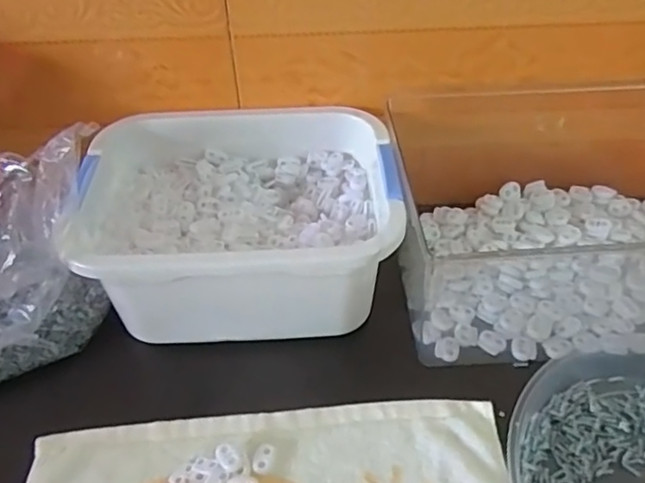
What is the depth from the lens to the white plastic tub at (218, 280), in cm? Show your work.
Opposite edges: (78, 221), (407, 221)
Actual span across the view ≈ 28.0 cm
Apparent span = 407 - 78 = 329 px
Focal length ≈ 570 px
Distance = focal length * actual span / apparent span = 570 * 28.0 / 329 = 48.5 cm
